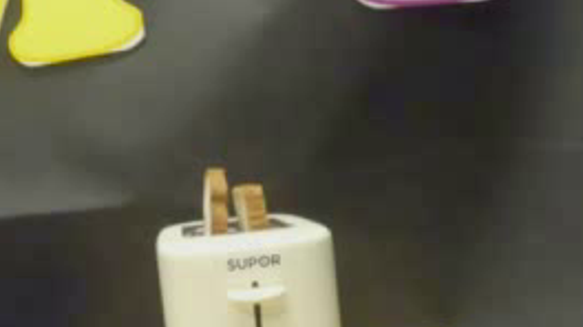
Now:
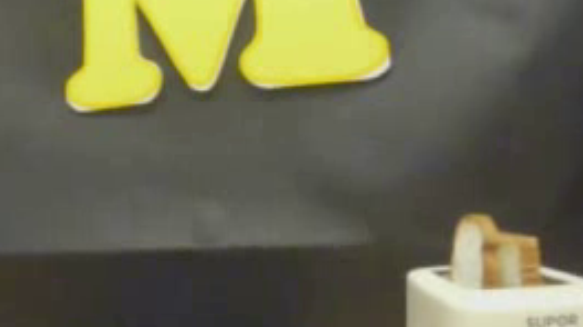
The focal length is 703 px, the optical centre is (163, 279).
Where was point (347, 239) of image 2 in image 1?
[109, 202]
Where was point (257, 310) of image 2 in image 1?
[35, 276]
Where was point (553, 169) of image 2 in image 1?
[306, 121]
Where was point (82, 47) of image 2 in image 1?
out of view
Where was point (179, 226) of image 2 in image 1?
out of view
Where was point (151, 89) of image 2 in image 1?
out of view
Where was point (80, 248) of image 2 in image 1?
out of view
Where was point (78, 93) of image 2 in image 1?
out of view
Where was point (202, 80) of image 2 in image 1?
out of view
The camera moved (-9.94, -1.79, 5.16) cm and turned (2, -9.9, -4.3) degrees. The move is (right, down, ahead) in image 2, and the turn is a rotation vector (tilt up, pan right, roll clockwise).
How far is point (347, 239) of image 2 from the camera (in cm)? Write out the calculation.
Same point in image 1: (109, 202)
Lens distortion: too large to triangulate
Estimated depth ≈ 64.5 cm
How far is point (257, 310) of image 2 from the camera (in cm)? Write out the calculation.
Same point in image 1: (35, 276)
Lens distortion: small
Without the rotation = (35, 276) rotated by (-2, 9.9, 4.3) degrees = (157, 296)
Parallax in x = 157 - 257 = -100 px
Pixels from centre = 157 - 163 = -6 px
Depth = (focal length × move right - pixels from centre × move ahead) / parallax = (703 × (-9.94) - (-6) × 5.16) / (-100) = (-6987.82 - (-30.96)) / (-100) = -6956.86 / (-100) = 69.6 cm
